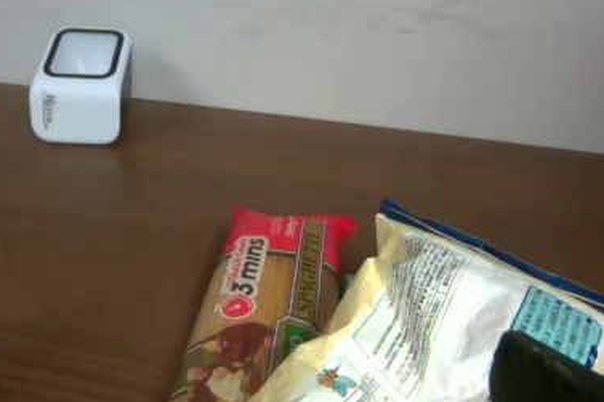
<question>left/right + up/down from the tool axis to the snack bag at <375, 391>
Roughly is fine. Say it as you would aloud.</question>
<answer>Right six centimetres; down eleven centimetres</answer>
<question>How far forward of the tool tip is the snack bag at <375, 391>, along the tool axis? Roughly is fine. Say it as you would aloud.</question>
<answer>Nine centimetres</answer>
